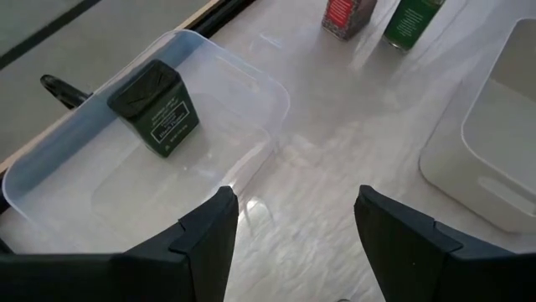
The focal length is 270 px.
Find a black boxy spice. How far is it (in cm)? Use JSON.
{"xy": [155, 107], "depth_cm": 22.6}
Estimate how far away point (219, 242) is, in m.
0.078
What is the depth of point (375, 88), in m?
0.339
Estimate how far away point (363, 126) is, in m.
0.319
